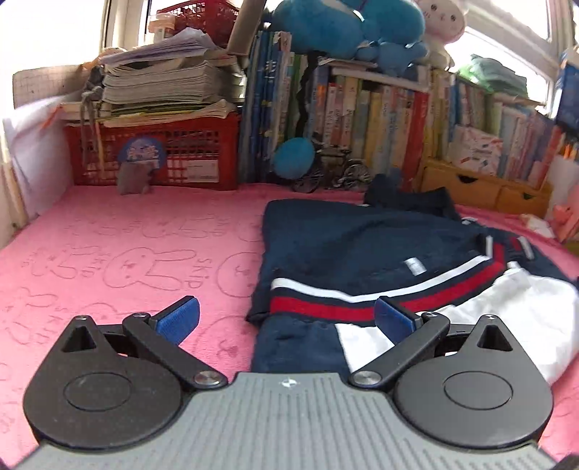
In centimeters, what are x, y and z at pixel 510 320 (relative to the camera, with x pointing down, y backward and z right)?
(9.5, -21.0, 24.2)

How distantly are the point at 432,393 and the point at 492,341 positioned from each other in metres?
0.045

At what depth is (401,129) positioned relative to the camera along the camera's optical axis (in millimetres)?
480

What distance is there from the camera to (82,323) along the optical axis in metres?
0.072

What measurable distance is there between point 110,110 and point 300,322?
0.438 metres

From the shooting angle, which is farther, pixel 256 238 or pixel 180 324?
pixel 256 238

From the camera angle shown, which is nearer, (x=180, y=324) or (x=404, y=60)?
(x=180, y=324)

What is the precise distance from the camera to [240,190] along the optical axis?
0.451 m

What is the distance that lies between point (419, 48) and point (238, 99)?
36.6 cm

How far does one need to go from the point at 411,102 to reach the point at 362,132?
4.77 inches

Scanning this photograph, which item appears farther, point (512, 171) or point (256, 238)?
point (512, 171)

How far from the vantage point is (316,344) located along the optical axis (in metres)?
0.184

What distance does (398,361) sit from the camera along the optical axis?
0.065 m

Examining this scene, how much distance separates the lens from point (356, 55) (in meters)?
0.417

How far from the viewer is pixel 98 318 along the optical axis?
0.187 m

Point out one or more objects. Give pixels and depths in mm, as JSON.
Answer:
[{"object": "navy jacket", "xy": [347, 246], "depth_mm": 274}, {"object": "small model bicycle", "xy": [333, 173], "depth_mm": 493}, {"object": "pink bunny-print blanket", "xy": [119, 260], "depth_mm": 260}, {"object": "red crate", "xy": [173, 152], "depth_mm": 428}]

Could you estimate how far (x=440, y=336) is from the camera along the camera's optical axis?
7.7 cm

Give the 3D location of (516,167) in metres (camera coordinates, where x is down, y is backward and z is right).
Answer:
(-0.169, -0.491, 0.579)
